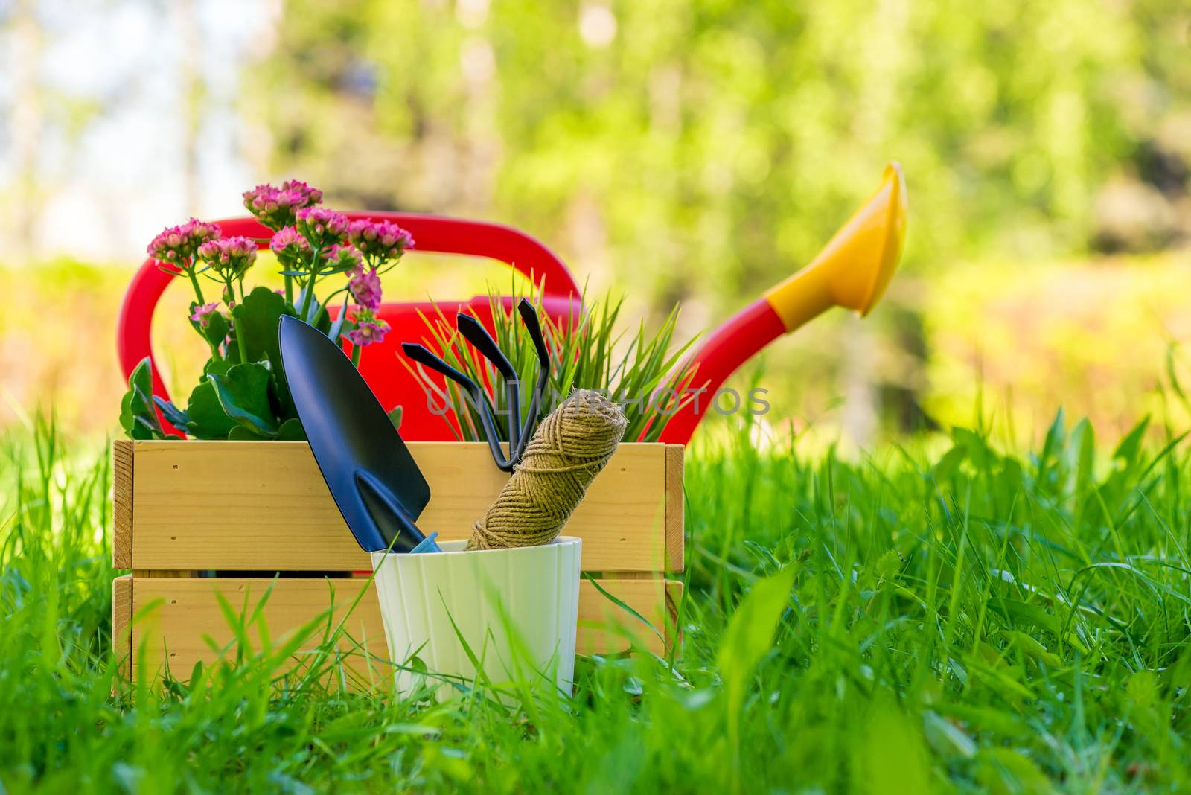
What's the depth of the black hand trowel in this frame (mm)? 746
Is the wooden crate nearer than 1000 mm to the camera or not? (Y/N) Y
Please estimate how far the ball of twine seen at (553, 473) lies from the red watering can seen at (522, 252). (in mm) 350
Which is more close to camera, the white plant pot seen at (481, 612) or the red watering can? white plant pot
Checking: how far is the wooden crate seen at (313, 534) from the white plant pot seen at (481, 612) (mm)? 141
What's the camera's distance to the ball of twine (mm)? 717
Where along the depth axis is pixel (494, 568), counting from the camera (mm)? 711
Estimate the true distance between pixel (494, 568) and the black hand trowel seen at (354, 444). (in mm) 110
